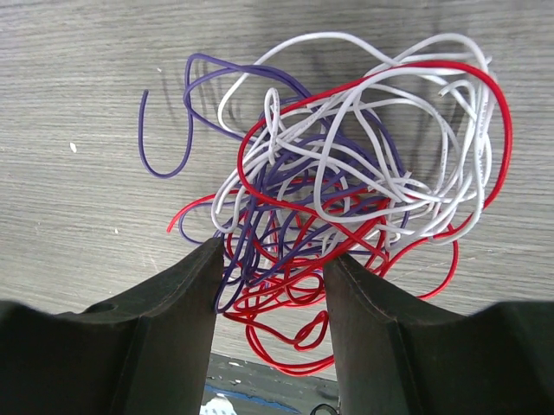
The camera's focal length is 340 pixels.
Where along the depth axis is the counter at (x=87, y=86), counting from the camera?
About 17 centimetres.
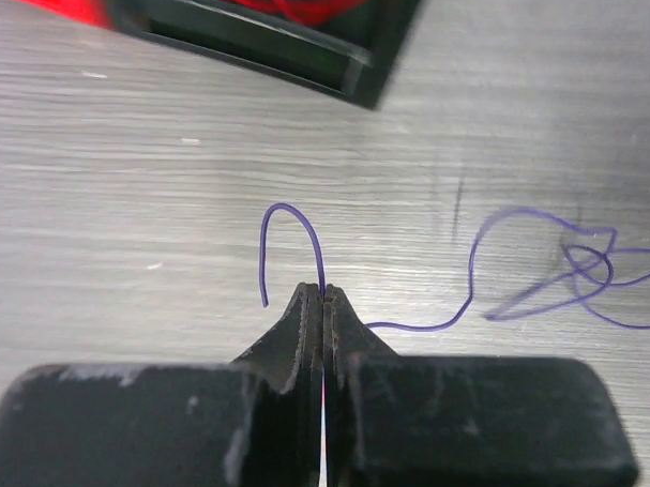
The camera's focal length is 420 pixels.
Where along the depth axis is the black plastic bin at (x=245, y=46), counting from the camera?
About 17 centimetres.
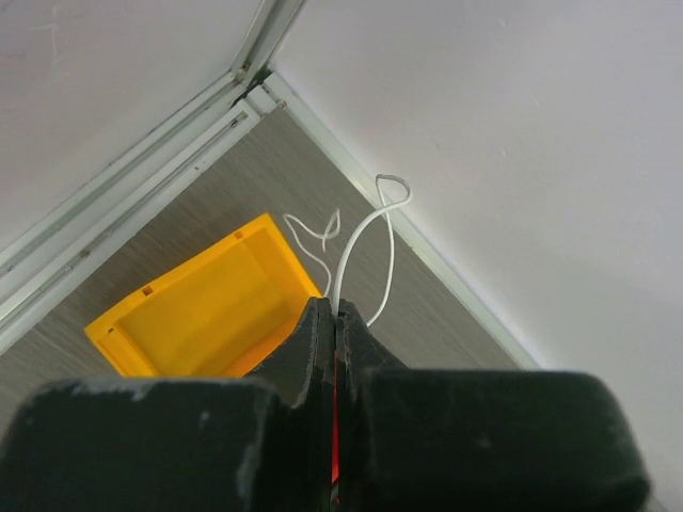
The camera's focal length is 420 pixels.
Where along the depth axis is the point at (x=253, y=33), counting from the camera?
About 45 centimetres.
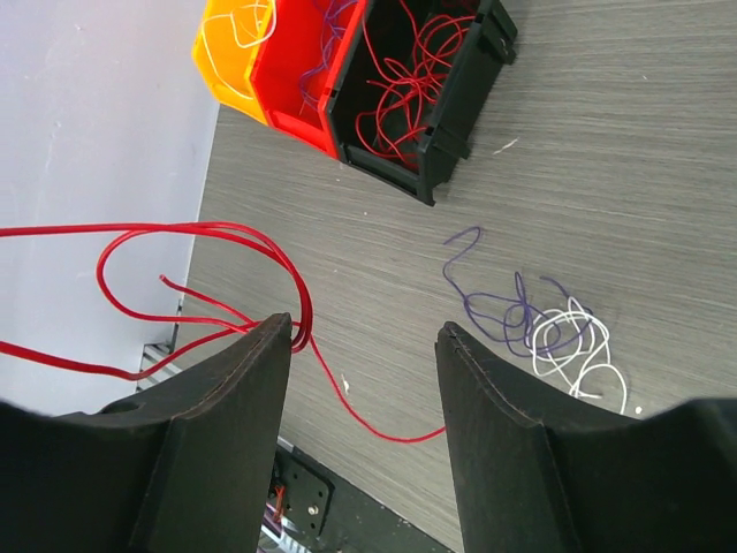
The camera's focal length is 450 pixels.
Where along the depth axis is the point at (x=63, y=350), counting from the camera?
About 62 centimetres.
